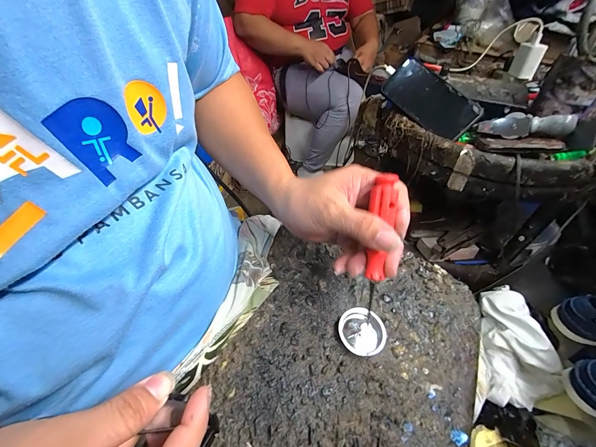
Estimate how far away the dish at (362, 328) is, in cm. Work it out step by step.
Edges: (337, 331), (386, 331)
Actual span parallel to the image plane ≈ 4.9 cm
Span in the image = 386 − 337 = 49 px
Focal length ≈ 270 px
Depth = focal length × actual span ÷ span in the image = 270 × 4.9 ÷ 49 = 27.0 cm
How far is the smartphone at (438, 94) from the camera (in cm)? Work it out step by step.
Edges: (393, 73), (470, 128)
Actual span parallel to the image plane ≈ 16.3 cm
Span in the image = √((470 − 393)² + (128 − 73)²) = 95 px
Depth = focal length × actual span ÷ span in the image = 270 × 16.3 ÷ 95 = 46.3 cm
